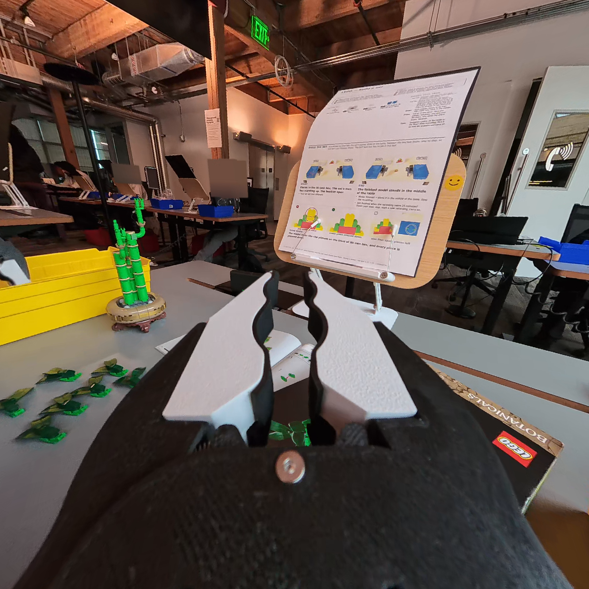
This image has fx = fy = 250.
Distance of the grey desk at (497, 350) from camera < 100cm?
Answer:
yes
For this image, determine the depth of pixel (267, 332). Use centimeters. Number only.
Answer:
10.7
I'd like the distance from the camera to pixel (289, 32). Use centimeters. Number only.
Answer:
392.1
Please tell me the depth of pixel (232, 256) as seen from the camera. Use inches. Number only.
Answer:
143.8
